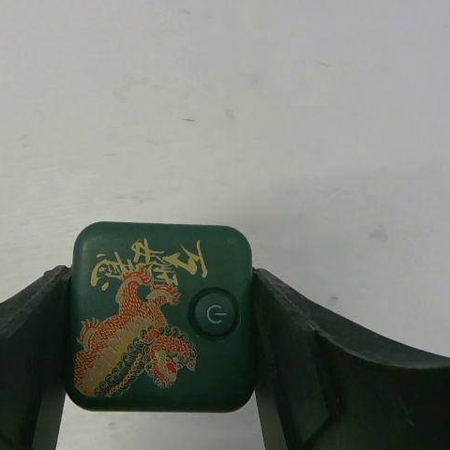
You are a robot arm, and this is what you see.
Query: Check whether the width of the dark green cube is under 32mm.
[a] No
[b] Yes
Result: a
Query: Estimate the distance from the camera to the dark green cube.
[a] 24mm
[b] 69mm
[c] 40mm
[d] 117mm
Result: d
